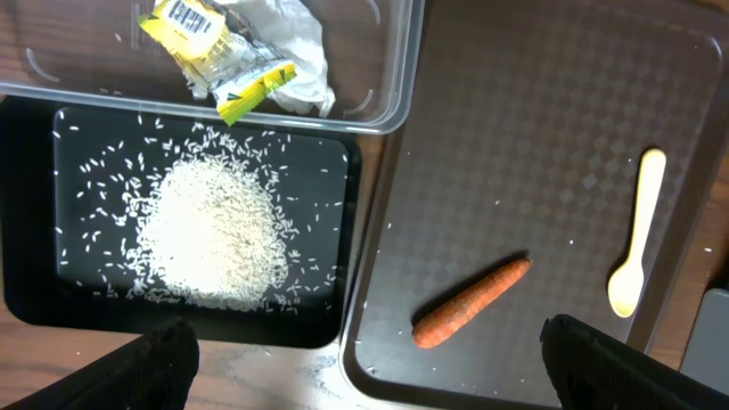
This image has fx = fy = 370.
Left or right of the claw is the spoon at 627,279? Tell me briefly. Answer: Right, I think.
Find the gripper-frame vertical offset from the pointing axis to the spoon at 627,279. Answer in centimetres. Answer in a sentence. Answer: You'd move 14.9 cm down.
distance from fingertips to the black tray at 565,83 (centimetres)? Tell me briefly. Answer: My estimate: 32.5 cm.
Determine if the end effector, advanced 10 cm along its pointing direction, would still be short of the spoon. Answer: Yes.
